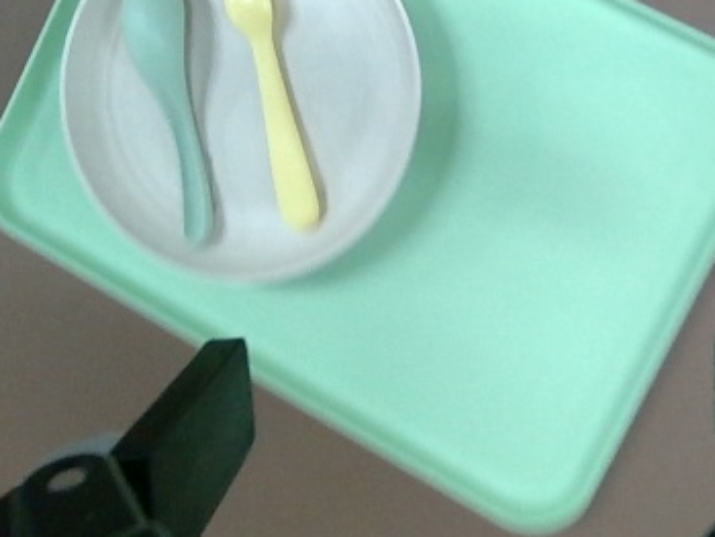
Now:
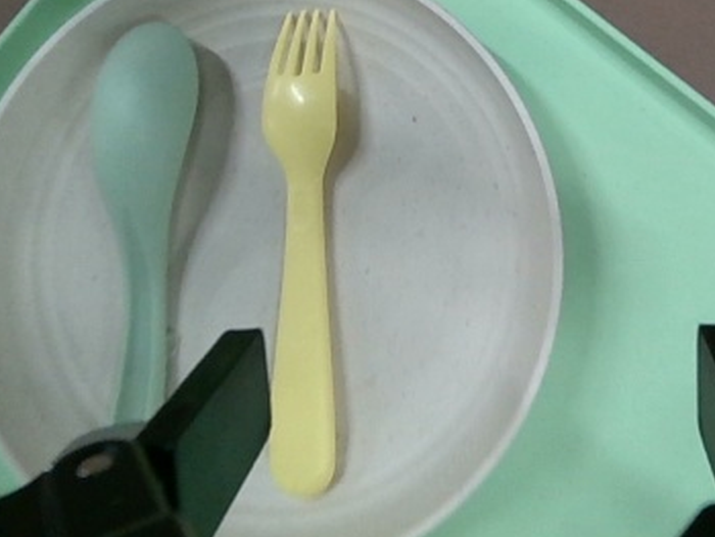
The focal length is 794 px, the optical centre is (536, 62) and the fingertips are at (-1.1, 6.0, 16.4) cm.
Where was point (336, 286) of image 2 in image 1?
[297, 104]
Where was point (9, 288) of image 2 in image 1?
[102, 148]
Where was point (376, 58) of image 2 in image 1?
out of view
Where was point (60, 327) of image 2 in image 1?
[138, 165]
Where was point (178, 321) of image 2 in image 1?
[208, 147]
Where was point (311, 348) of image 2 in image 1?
[290, 144]
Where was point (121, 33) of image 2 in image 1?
out of view
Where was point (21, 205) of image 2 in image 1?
[97, 97]
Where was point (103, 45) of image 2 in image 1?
out of view
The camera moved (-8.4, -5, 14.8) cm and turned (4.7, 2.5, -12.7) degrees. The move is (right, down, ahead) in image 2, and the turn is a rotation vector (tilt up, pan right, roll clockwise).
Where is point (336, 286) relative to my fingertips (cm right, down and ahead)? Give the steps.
Same point in image 1: (297, 104)
Lens distortion: small
Corrected for the turn = (297, 104) rotated by (-4.7, -2.5, 12.7) degrees = (247, 112)
Disparity in y = 112 - 286 = -174 px
Pixels from centre = 112 - 62 = 50 px
Depth = (focal length · move down - pixels from centre · move ahead) / disparity = (794 · (-5) - 50 · 14.8) / (-174) = (-3970 - 740) / (-174) = -4710 / (-174) = 27.1 cm
Right of the camera = (x - centre x) · depth / focal length = (336 - 536) · 27.1 / 794 = -6.8 cm
Down from the camera = (y - centre y) · depth / focal length = (286 - 62) · 27.1 / 794 = 7.6 cm
Offset = (right, down, depth) - fingertips = (-6.8, 7.6, 27.1) - (-1.1, 6.0, 16.4) = (-5.7, 1.6, 10.7) cm
Between the fingers? no
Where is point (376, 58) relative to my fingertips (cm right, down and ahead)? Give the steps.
Same point in image 1: out of view, so can't triangulate
Estimated depth ≈ 26.7 cm
Right of the camera = (x - centre x) · depth / focal length = (376 - 536) · 26.7 / 794 = -5.4 cm
Down from the camera = (y - centre y) · depth / focal length = (58 - 62) · 26.7 / 794 = -0.1 cm
Offset = (right, down, depth) - fingertips = (-5.4, -0.1, 26.7) - (-1.1, 6.0, 16.4) = (-4.3, -6.1, 10.3) cm
Between the fingers? no
